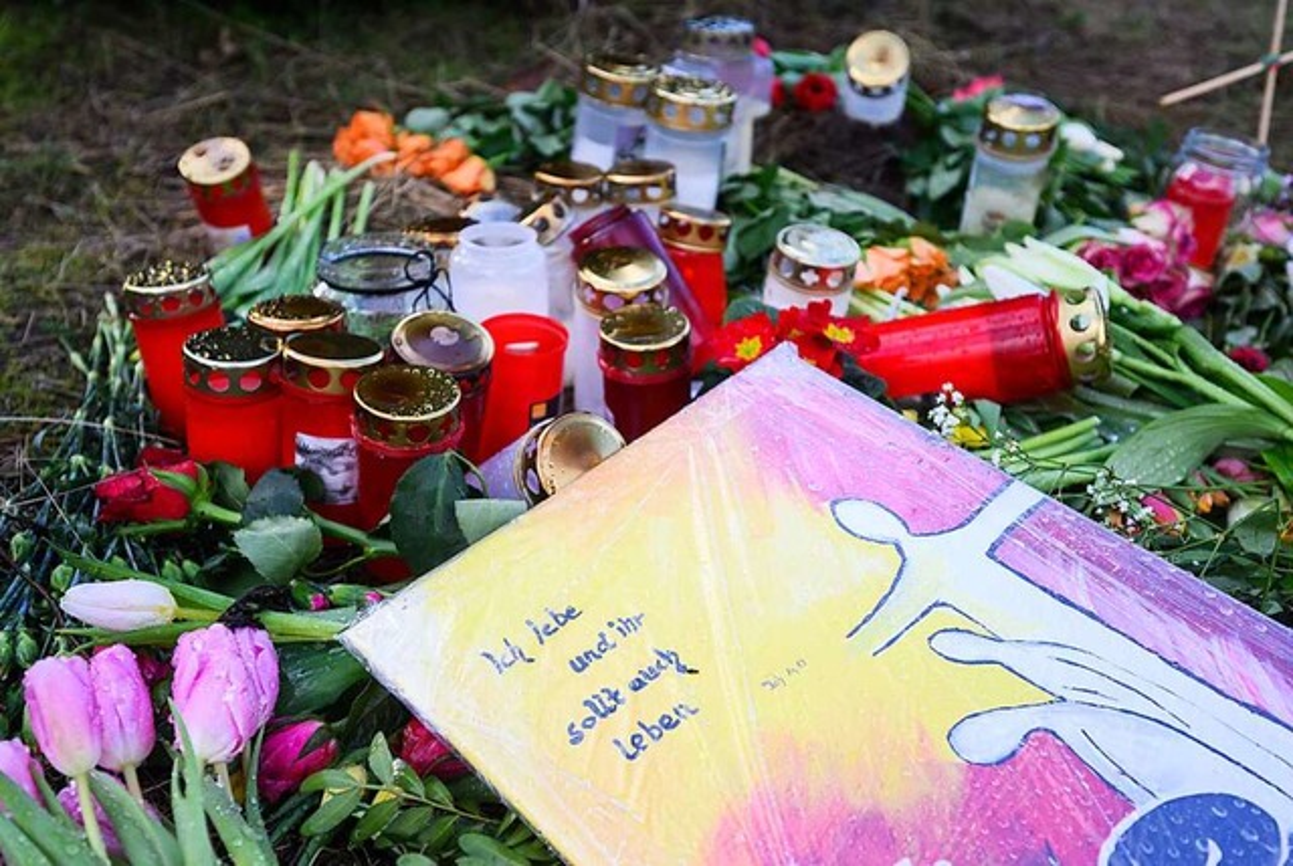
<question>Give an estimate of the distance between the red grave candle @ (992, 348) and the gold candle lid @ (407, 406). (Unit: centimeters)</question>
<answer>~42.9 centimeters.</answer>
<question>I need the actual distance from the pink tulip @ (225, 689) to the green leaf @ (429, 511), not the on-screen one. (Unit: centimeters)</question>
<answer>~17.8 centimeters.</answer>
<question>From the red candle with gold lid @ (326, 412), how far is the red rose @ (146, 491)? (Unit: centimeters)</question>
<answer>~11.6 centimeters.</answer>
<question>How far from the camera would you say the red grave candle @ (992, 348) is? (Unit: centimeters)</question>
<answer>~137.3 centimeters.</answer>
<question>Check: the green leaf @ (429, 511) nearer than 250 centimeters to camera?</question>
<answer>Yes.</answer>
